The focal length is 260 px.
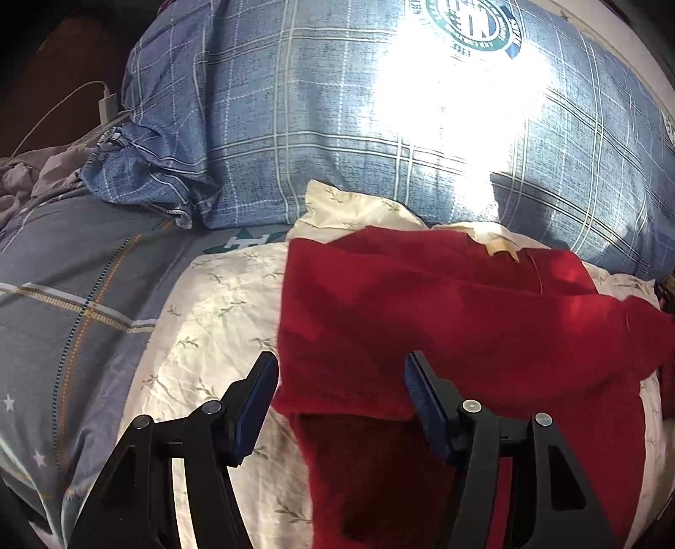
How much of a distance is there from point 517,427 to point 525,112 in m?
0.349

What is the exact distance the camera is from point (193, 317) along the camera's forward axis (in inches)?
8.45

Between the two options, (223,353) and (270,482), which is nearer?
(270,482)

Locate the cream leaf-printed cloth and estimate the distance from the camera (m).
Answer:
(211, 321), 0.208 m

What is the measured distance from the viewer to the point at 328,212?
0.308 metres

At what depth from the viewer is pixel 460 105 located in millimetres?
229

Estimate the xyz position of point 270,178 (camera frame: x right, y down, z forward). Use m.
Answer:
(-0.087, -0.139, 0.309)

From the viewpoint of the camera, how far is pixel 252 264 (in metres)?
0.257

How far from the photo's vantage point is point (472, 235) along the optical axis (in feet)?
0.886

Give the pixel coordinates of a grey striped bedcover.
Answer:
(63, 270)

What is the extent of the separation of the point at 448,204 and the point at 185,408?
1.134 ft

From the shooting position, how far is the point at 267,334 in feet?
0.633

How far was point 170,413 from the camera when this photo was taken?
148 millimetres

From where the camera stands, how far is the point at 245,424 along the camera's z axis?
0.231 feet

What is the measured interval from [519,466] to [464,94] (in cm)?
34.3

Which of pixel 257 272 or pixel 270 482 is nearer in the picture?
pixel 270 482

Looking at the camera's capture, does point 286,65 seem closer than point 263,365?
No

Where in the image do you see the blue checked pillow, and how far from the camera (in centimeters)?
(321, 127), 26.8 centimeters

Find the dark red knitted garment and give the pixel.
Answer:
(443, 330)

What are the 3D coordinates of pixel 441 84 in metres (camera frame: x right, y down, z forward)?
(0.122, -0.238, 0.221)

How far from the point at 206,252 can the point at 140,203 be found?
11.5cm
